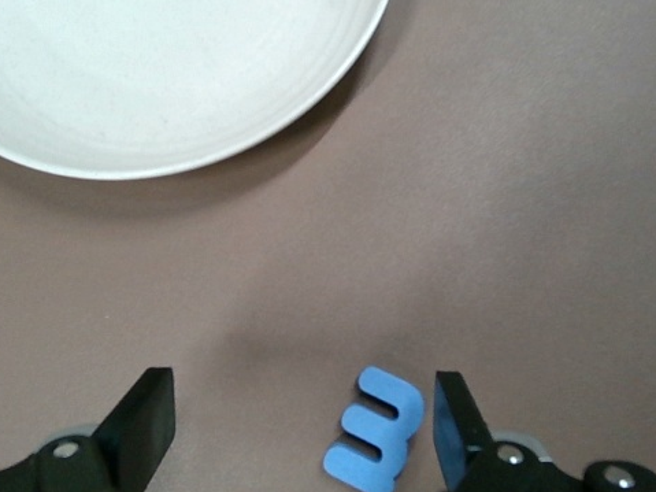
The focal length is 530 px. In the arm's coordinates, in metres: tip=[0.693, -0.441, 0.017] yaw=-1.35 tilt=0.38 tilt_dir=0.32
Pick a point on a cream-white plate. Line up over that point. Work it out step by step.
Cream-white plate: pixel (103, 22)
Going straight down, the gripper lands at: (310, 399)
Offset right in the picture ≈ -0.085 m
Offset up in the picture ≈ 0.150 m
Picture right, in the arm's axes = (cos(yaw), sin(yaw)) = (cos(-1.35), sin(-1.35)) = (0.219, -0.976)
Picture up, in the arm's axes = (-sin(yaw), cos(yaw)) = (0.976, 0.219)
Move = offset right · picture right + offset up · picture up = -0.085 · (0.219, -0.976) + 0.150 · (0.976, 0.219) = (0.128, 0.116) m
Target = tip + move = (0.693, -0.441) + (0.128, 0.116) = (0.821, -0.325) m
Length of the move = √(0.128² + 0.116²) = 0.173 m
Lined up before the move (within 0.02 m)? 0.173 ≥ 0.02, so no
